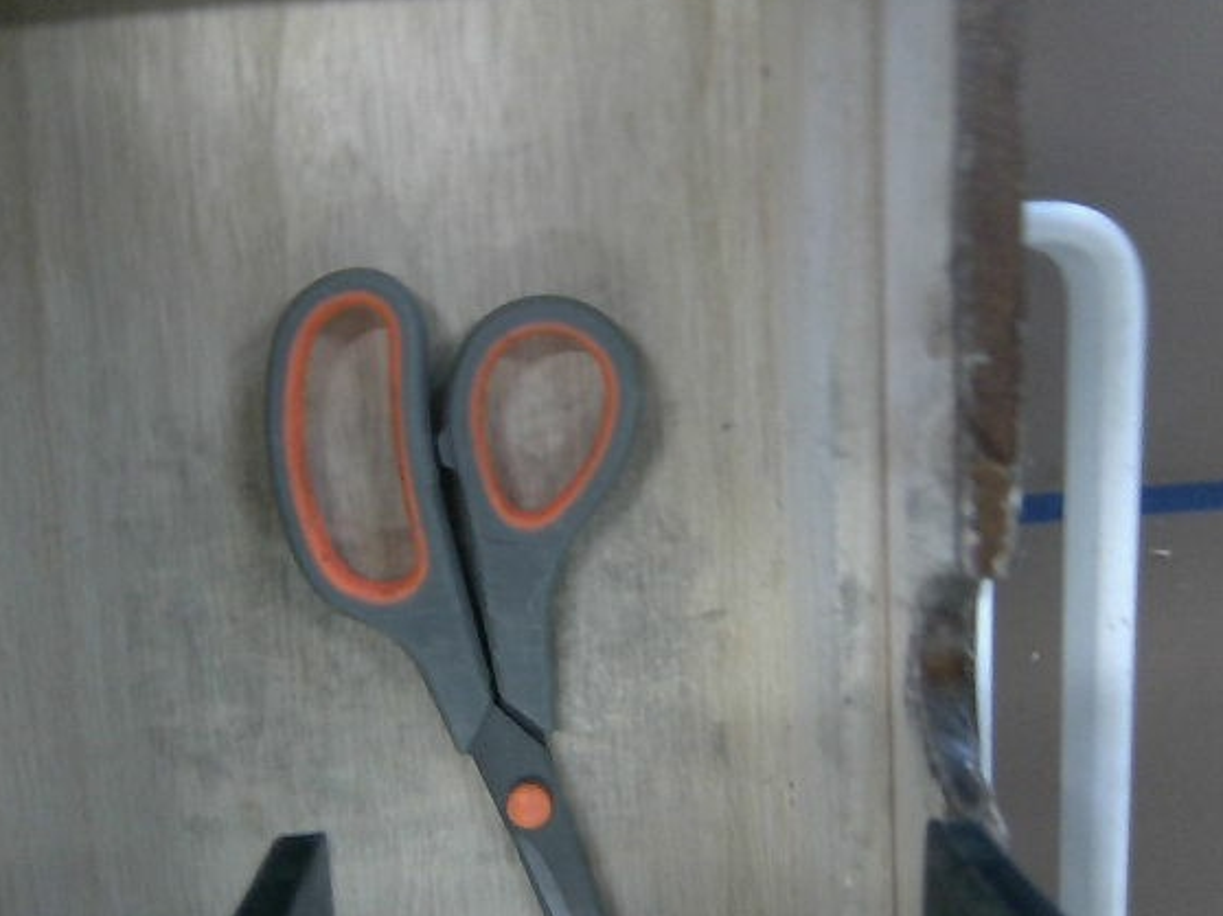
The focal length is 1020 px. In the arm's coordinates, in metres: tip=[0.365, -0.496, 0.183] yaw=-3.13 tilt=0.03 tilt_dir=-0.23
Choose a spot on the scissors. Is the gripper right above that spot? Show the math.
Scissors: pixel (465, 616)
Going straight down, the gripper lands at: (611, 712)
Error right in the picture ~ -0.031 m
Error up in the picture ~ 0.025 m
Picture right, in the arm's axes = (cos(yaw), sin(yaw)) = (cos(-3.13), sin(-3.13)) = (-1.000, -0.012)
Picture up, in the arm's axes = (-sin(yaw), cos(yaw)) = (0.012, -1.000)
Move = error right * picture right + error up * picture up = -0.031 * (-1.000, -0.012) + 0.025 * (0.012, -1.000) = (0.031, -0.025) m
Goal = tip + move = (0.365, -0.496) + (0.031, -0.025) = (0.396, -0.521) m
Distance to move = sqrt(0.031**2 + (-0.025)**2) = 0.040 m
Lined up (within 0.02 m)? 0.040 >= 0.02, so no
